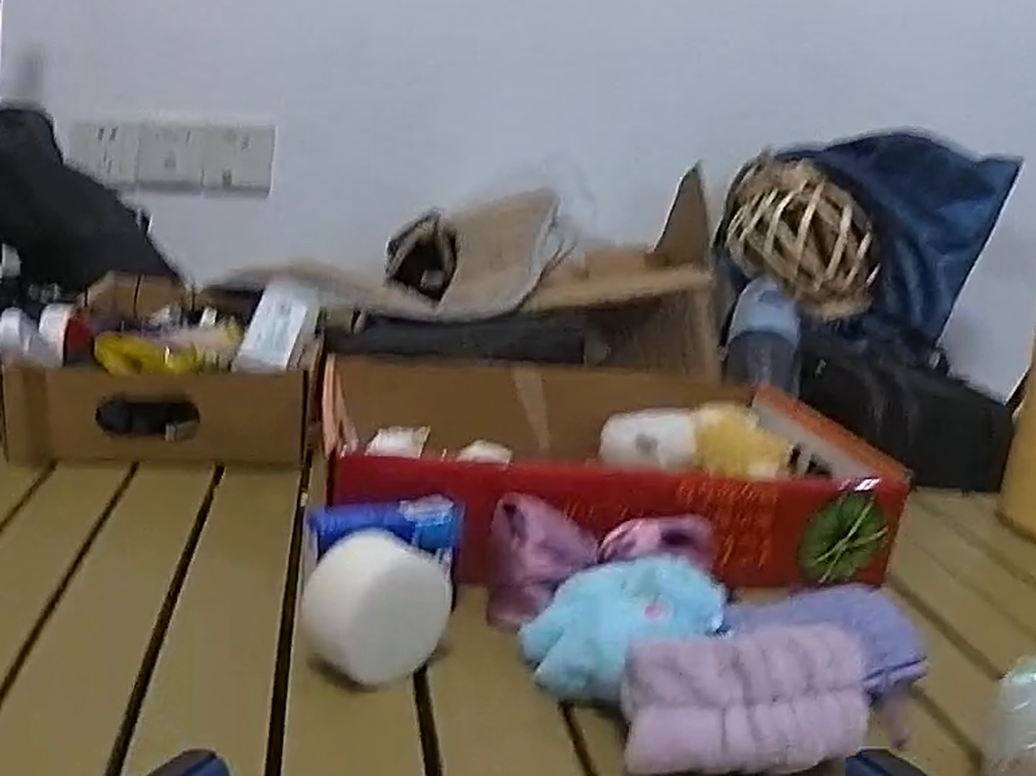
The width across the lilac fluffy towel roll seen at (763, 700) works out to 5.4cm.
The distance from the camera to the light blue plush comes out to 41.9cm.
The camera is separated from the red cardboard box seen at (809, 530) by 54.7cm.
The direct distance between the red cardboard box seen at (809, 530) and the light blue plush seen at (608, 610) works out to 18.0cm.
